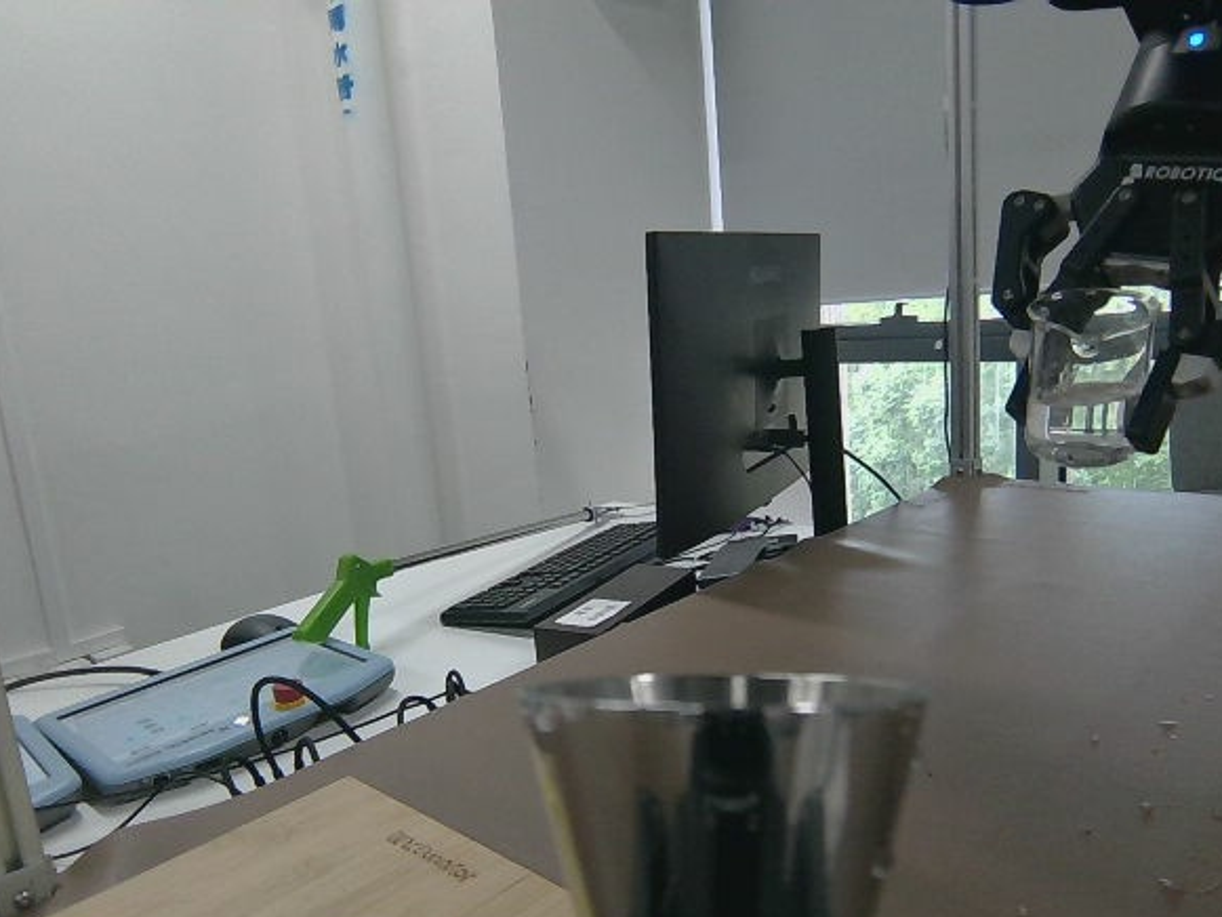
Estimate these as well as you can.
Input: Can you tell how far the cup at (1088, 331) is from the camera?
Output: ~38.6 cm
